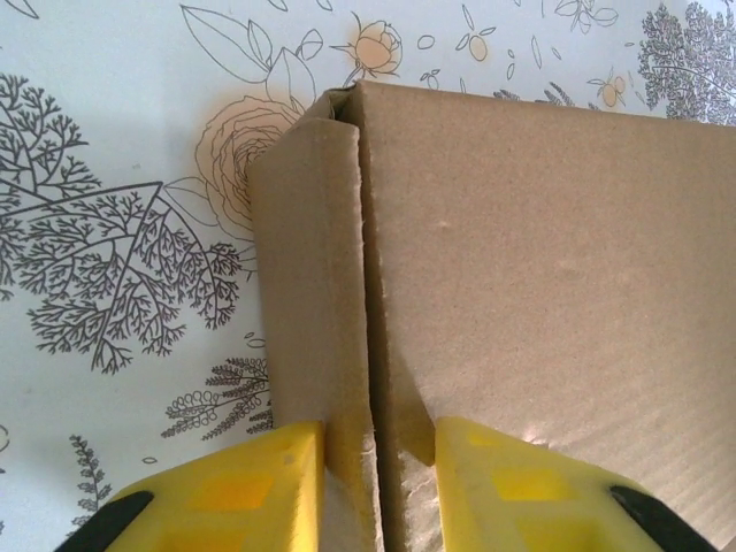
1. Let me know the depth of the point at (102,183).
Roughly 10.6 centimetres.
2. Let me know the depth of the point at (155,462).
Roughly 11.4 centimetres.
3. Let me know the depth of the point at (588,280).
Roughly 12.2 centimetres.
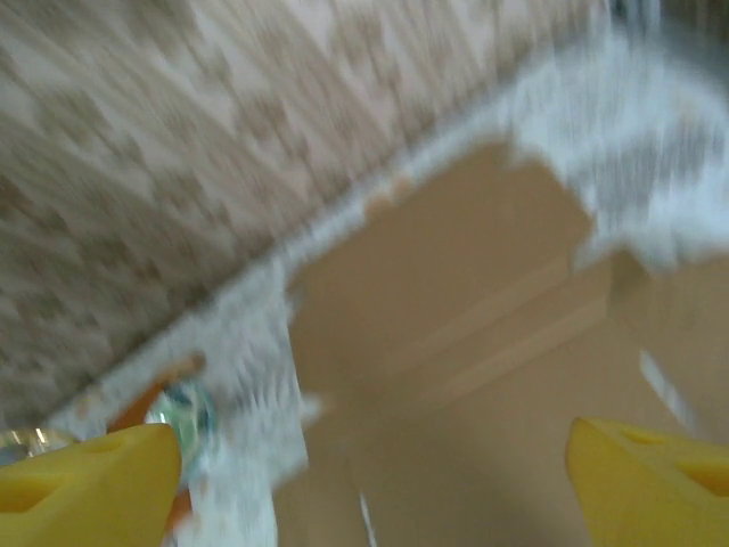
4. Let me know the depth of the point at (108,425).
Roughly 69.0 centimetres.
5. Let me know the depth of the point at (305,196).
Roughly 61.7 centimetres.
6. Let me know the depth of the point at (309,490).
Roughly 45.1 centimetres.
